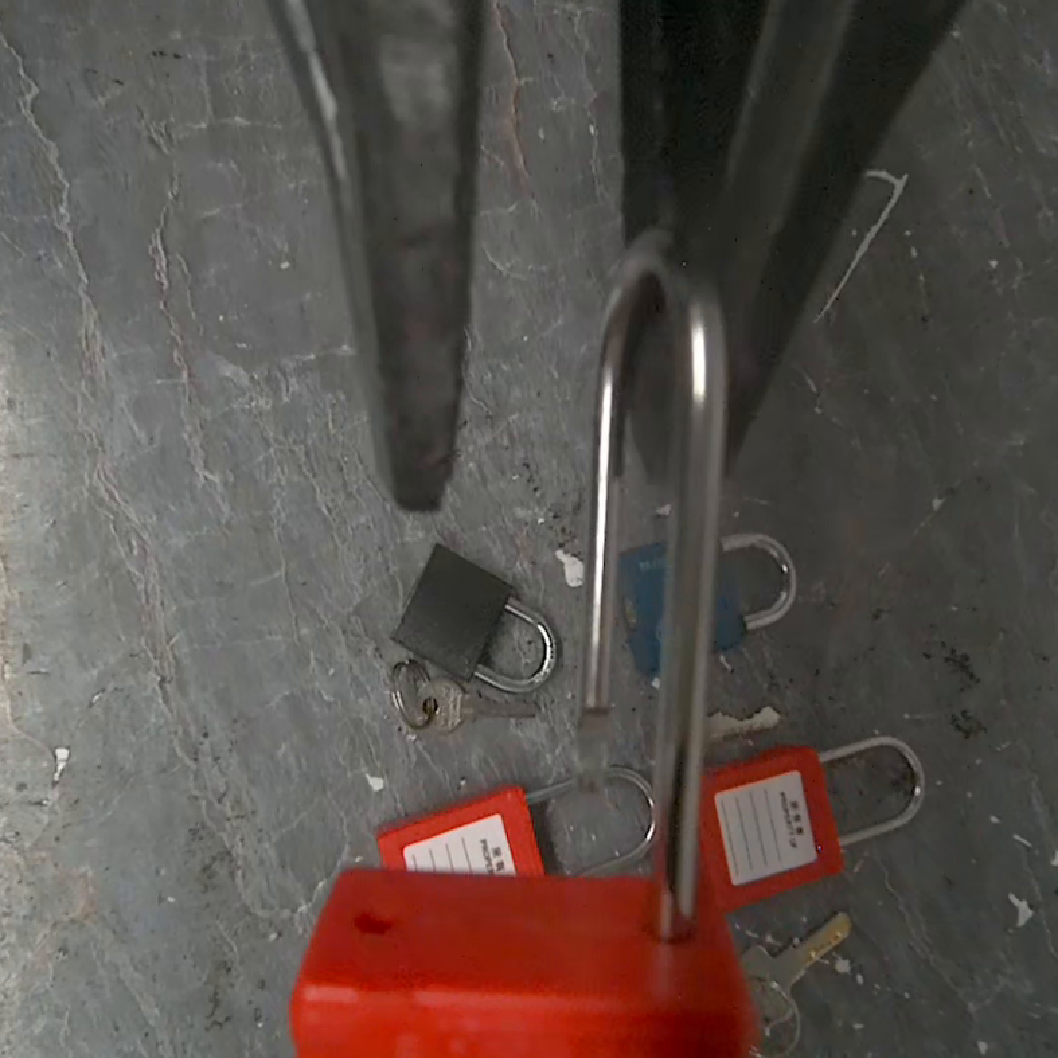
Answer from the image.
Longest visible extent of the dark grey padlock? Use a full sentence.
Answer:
The real-world length of the dark grey padlock comes to approximately 0.053 meters.
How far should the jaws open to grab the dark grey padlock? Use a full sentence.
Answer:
To fit around the dark grey padlock, the fingers should spread 0.031 meters.
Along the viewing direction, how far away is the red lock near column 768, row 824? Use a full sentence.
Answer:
The scene depth at the red lock near column 768, row 824 is 0.285 meters.
